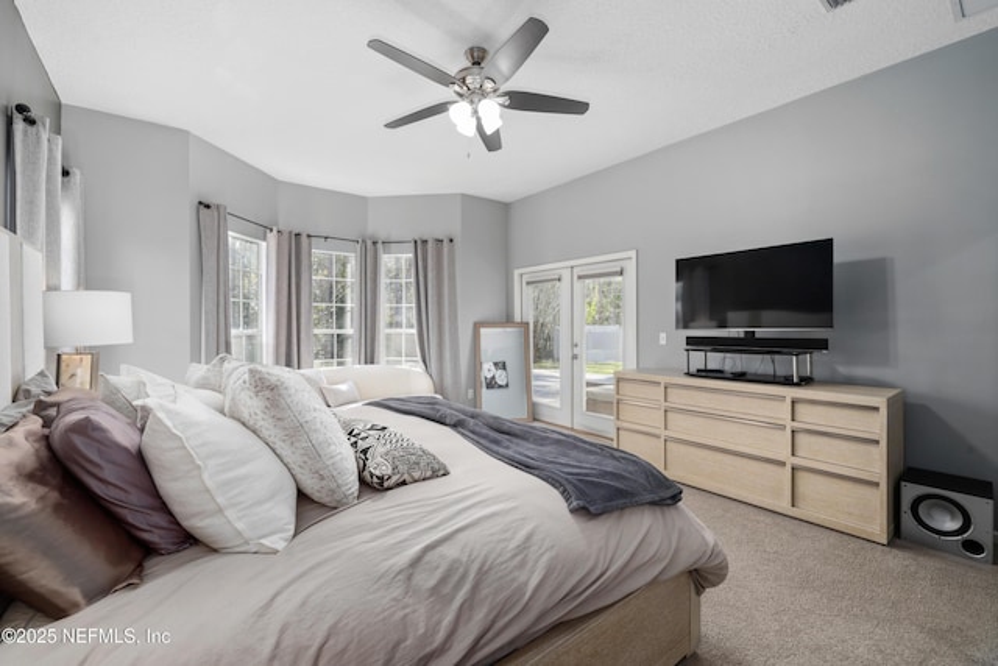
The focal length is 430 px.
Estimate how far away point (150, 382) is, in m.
1.502
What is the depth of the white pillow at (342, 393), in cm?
394.9
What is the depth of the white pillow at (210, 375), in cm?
216.8
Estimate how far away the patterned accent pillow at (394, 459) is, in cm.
152.0
